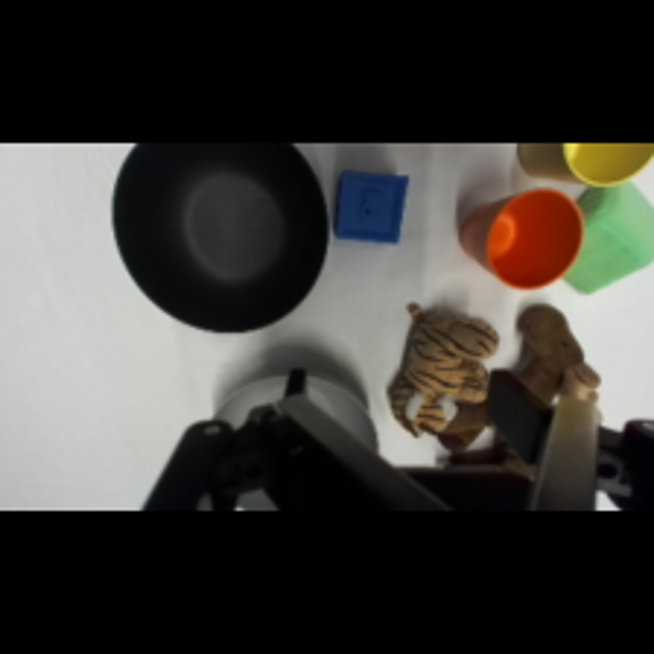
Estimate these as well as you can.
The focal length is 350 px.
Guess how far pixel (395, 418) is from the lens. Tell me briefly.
Looks like 38.7 centimeters.
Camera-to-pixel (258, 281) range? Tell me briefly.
36.2 centimeters, roughly.
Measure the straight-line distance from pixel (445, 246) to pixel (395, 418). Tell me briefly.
Looks like 19.1 centimeters.
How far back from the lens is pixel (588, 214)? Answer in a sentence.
It's roughly 32.6 centimeters from the lens.
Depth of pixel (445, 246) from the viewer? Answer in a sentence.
I'd estimate 36.5 centimeters.
